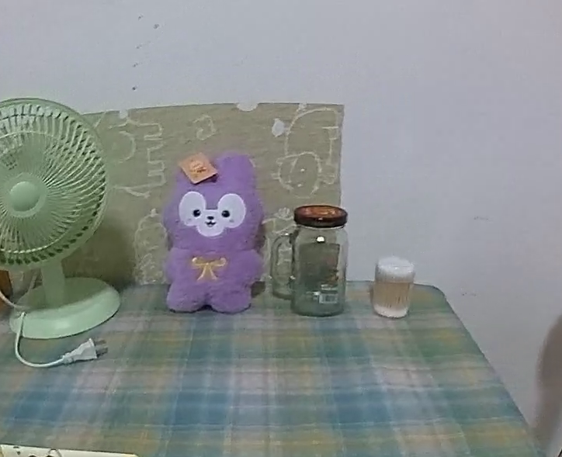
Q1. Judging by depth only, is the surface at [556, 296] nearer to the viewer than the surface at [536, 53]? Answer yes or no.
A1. no

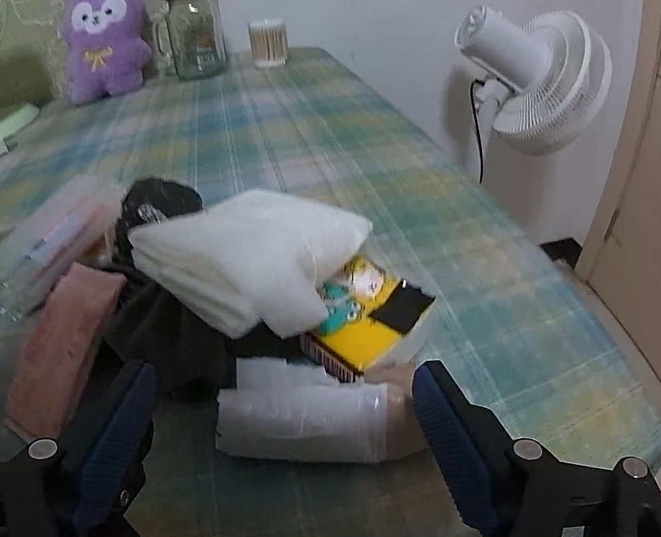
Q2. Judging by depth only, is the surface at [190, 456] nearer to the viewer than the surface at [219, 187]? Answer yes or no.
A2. yes

